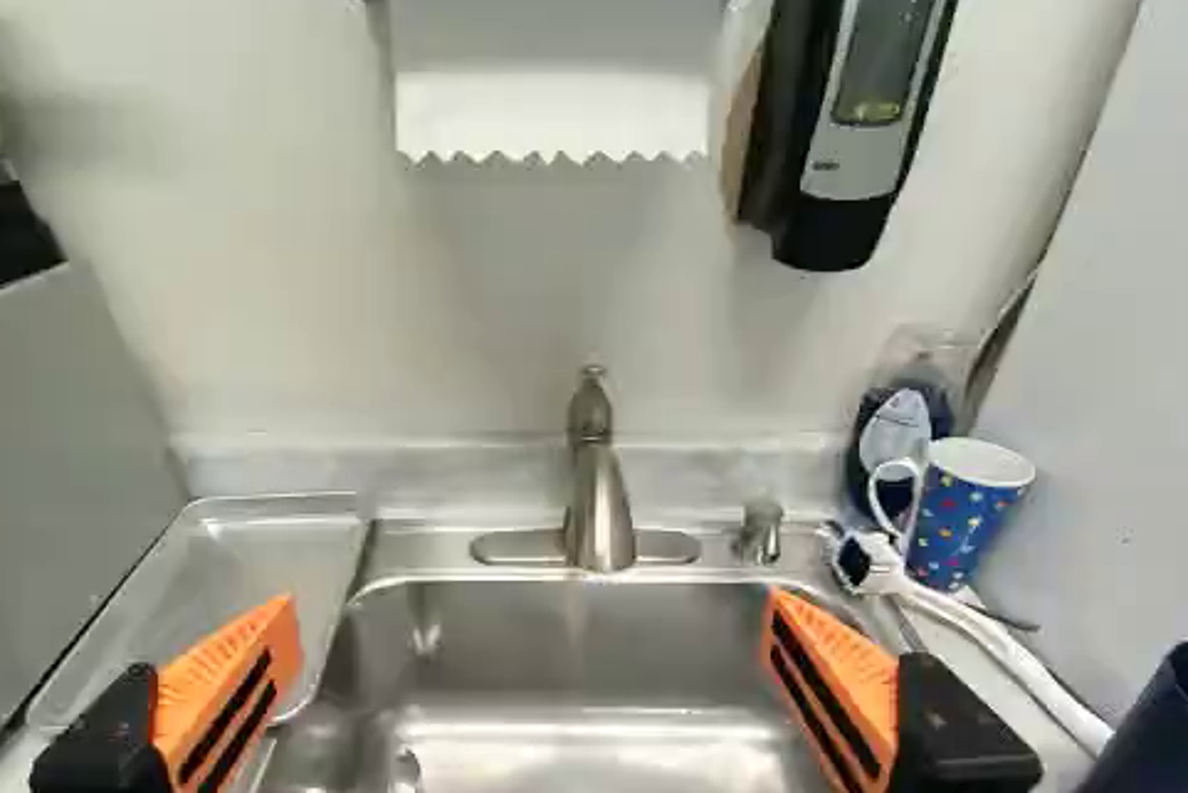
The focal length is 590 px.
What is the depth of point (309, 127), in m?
0.526
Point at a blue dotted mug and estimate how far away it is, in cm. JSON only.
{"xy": [974, 482], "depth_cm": 52.2}
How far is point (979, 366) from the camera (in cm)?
62.3
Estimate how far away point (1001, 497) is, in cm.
52.2
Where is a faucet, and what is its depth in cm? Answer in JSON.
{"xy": [598, 532], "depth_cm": 40.4}
